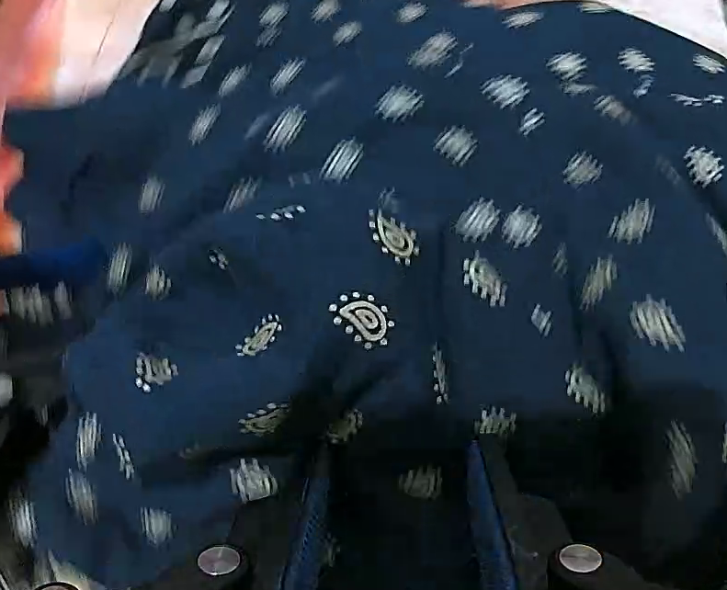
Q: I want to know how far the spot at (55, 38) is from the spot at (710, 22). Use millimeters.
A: My estimate is 329 millimeters.
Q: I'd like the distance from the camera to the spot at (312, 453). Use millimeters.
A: Estimated at 112 millimeters.
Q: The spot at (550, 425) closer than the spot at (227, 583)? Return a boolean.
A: false
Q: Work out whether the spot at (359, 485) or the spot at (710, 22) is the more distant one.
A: The spot at (710, 22) is the farther one.
